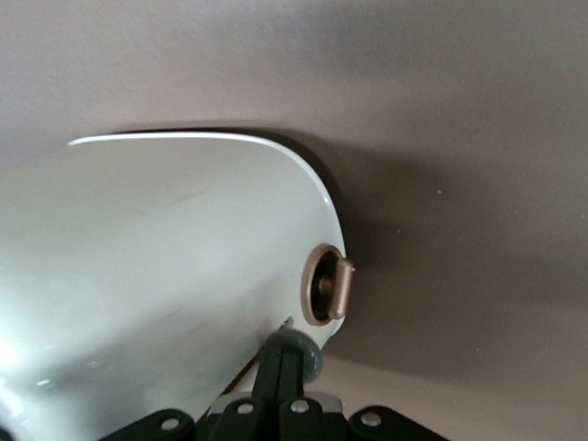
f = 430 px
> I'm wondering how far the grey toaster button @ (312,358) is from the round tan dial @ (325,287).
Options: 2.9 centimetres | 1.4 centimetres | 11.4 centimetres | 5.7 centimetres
5.7 centimetres
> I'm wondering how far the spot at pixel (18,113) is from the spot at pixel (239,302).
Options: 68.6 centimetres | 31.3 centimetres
31.3 centimetres
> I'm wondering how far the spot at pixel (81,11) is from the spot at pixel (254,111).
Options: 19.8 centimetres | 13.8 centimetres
13.8 centimetres
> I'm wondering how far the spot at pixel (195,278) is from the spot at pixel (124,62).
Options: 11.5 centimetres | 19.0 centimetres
19.0 centimetres
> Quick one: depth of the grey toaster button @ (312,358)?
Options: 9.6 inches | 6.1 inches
6.1 inches
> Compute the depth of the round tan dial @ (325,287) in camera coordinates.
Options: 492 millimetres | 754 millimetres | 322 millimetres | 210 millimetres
210 millimetres
